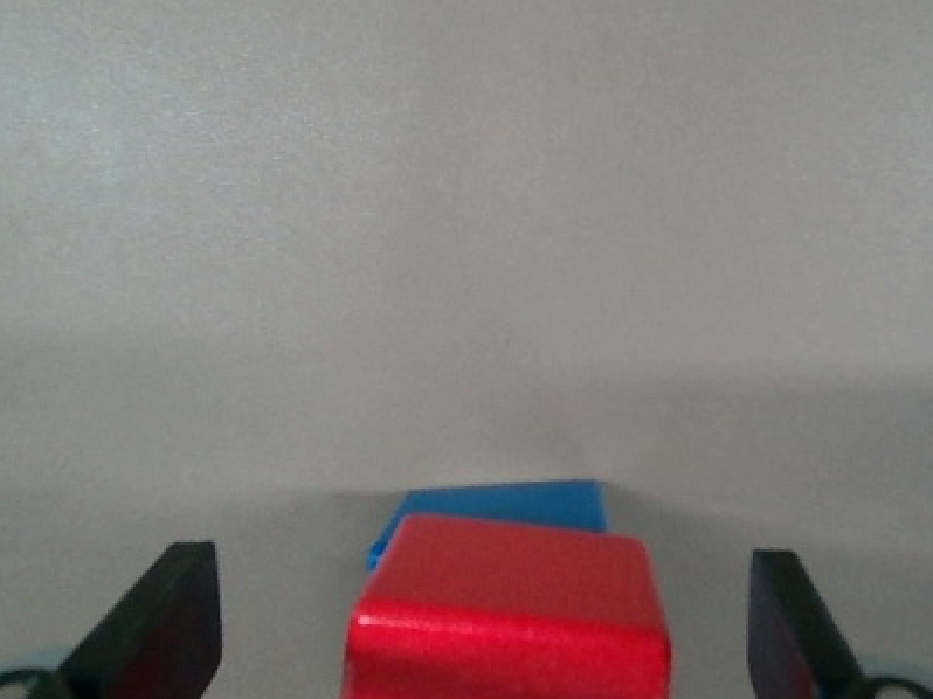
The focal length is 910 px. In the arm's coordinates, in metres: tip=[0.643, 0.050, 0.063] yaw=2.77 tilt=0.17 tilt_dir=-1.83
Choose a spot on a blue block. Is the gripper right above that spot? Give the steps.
Blue block: pixel (571, 506)
Where the gripper would land: (493, 571)
Offset right in the image ≈ 0.015 m
Offset up in the image ≈ -0.002 m
Image right, in the arm's axes = (cos(yaw), sin(yaw)) = (cos(2.77), sin(2.77)) = (-0.932, 0.363)
Image up, in the arm's axes = (-sin(yaw), cos(yaw)) = (-0.363, -0.932)
Move = offset right × image right + offset up × image up = 0.015 × (-0.932, 0.363) + (-0.002) × (-0.363, -0.932) = (-0.013, 0.007) m
Target = tip + move = (0.643, 0.050) + (-0.013, 0.007) = (0.630, 0.057) m
Distance to move = √((-0.013)² + 0.007²) = 0.015 m
Lined up (within 0.02 m)? 0.015 < 0.02, so yes
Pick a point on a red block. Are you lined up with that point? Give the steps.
Red block: pixel (508, 648)
Where the gripper would land: (493, 571)
Offset right in the image ≈ 0.003 m
Offset up in the image ≈ -0.006 m
Image right, in the arm's axes = (cos(yaw), sin(yaw)) = (cos(2.77), sin(2.77)) = (-0.932, 0.363)
Image up, in the arm's axes = (-sin(yaw), cos(yaw)) = (-0.363, -0.932)
Move = offset right × image right + offset up × image up = 0.003 × (-0.932, 0.363) + (-0.006) × (-0.363, -0.932) = (-0.001, 0.007) m
Target = tip + move = (0.643, 0.050) + (-0.001, 0.007) = (0.642, 0.057) m
Distance to move = √((-0.001)² + 0.007²) = 0.007 m
Lined up (within 0.02 m)? 0.007 < 0.02, so yes
